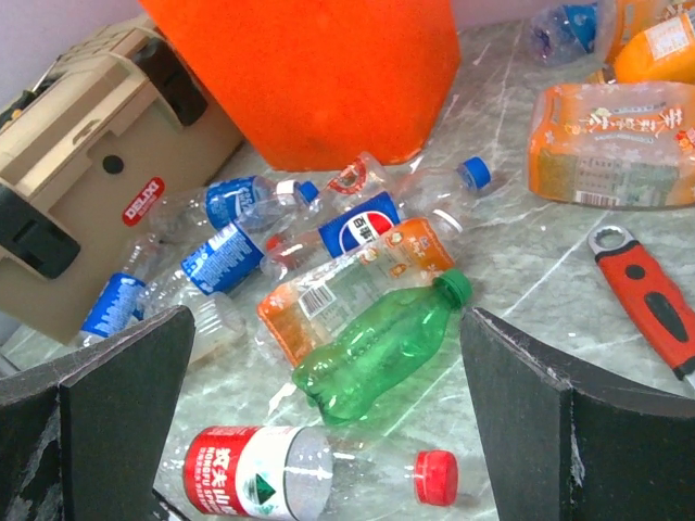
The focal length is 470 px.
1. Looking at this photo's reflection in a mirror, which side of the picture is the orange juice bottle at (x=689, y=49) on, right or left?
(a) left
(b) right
a
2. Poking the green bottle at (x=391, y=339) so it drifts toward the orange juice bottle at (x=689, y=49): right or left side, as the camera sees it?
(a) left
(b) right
a
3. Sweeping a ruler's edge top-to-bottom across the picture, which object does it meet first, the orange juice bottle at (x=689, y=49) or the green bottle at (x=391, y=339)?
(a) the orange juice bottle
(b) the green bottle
a
